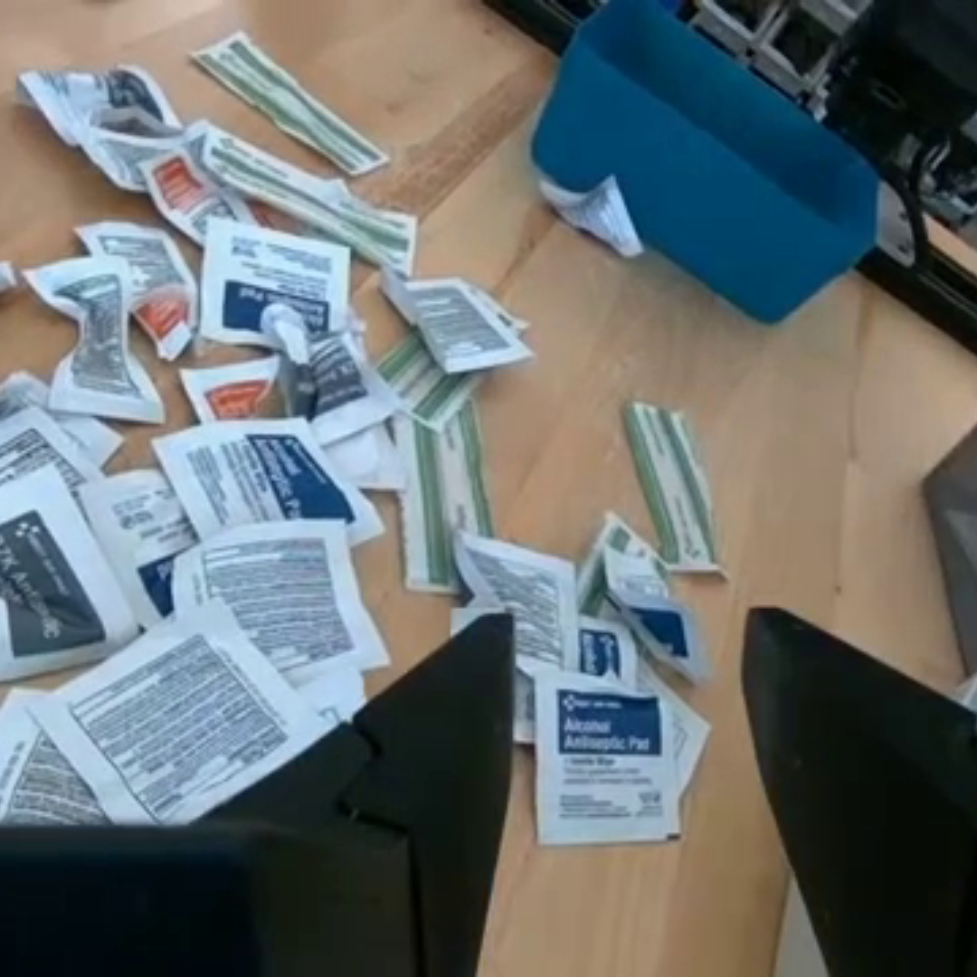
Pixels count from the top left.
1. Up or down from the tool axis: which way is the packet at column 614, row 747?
Down.
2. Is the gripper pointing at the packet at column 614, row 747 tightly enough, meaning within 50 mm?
Nope.
